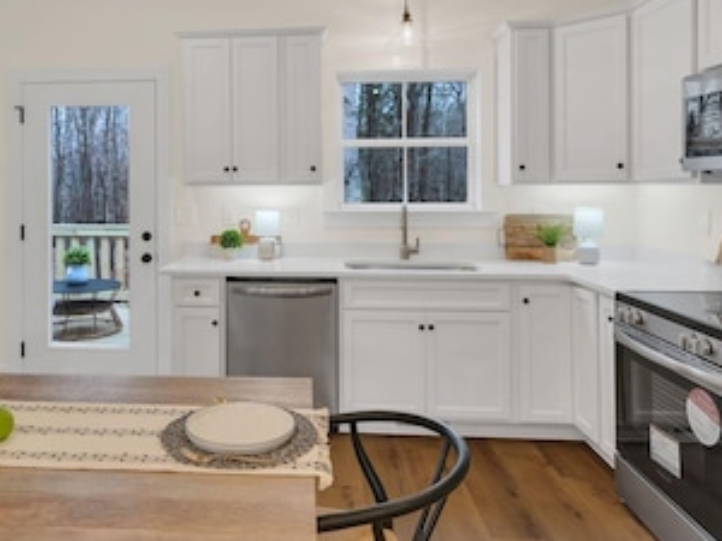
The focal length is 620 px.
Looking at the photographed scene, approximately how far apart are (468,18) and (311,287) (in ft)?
6.45

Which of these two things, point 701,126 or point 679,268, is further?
point 679,268

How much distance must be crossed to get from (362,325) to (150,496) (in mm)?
2352

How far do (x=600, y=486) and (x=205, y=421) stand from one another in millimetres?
2358

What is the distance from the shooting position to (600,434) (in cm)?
334

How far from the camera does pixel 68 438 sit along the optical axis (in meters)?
1.42

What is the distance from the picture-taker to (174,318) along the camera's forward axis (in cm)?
346

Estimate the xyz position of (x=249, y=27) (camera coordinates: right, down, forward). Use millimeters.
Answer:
(-713, -1536, 3699)

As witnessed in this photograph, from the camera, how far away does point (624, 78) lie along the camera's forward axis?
136 inches

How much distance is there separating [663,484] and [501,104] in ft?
6.97

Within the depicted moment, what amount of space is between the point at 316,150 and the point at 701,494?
2.37m

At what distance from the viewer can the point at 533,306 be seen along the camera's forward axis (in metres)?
3.55

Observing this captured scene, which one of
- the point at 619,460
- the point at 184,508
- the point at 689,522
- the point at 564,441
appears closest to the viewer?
the point at 184,508

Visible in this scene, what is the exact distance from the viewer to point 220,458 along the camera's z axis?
137 centimetres

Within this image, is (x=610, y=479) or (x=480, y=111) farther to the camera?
(x=480, y=111)

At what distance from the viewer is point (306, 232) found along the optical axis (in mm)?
3999

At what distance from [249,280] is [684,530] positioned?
213cm

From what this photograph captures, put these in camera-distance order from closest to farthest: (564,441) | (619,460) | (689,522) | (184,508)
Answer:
(184,508)
(689,522)
(619,460)
(564,441)

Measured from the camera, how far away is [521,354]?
141 inches

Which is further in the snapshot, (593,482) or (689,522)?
(593,482)

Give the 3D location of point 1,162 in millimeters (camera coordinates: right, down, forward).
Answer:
(-2399, -709, 3776)

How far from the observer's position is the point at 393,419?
178cm

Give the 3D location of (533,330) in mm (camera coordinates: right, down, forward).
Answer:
(868, 285, 3567)
